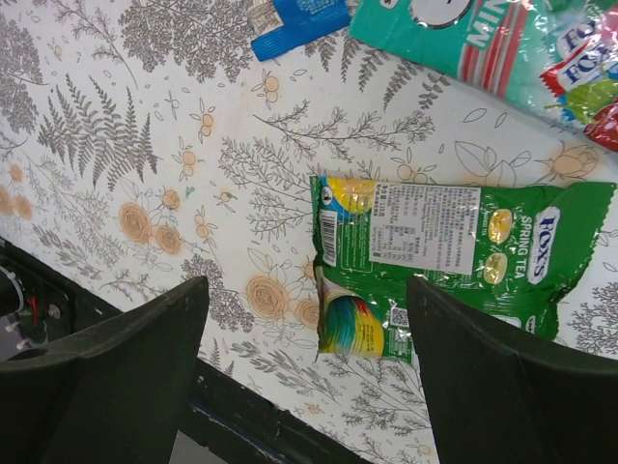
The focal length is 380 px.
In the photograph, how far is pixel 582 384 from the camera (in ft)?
0.17

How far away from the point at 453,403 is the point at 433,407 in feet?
0.06

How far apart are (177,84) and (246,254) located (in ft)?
0.46

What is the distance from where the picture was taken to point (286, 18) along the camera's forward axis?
22.1 centimetres

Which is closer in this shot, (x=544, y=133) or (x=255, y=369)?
(x=544, y=133)

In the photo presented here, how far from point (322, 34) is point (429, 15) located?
2.59 inches

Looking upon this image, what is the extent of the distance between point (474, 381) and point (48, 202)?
450 millimetres

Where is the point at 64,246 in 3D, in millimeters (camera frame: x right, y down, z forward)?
(-271, 12, 415)

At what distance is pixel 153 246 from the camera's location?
13.88 inches

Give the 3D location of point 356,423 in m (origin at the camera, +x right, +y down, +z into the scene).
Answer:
(0.040, 0.158, 0.319)

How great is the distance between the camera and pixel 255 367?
34.8cm

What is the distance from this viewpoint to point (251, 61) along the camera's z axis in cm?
25.2

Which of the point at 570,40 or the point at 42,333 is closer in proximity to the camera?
the point at 570,40

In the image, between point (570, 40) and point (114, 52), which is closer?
point (570, 40)

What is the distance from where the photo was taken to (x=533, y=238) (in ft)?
0.65

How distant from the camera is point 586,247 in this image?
0.20 metres

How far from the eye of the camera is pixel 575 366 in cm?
6.3
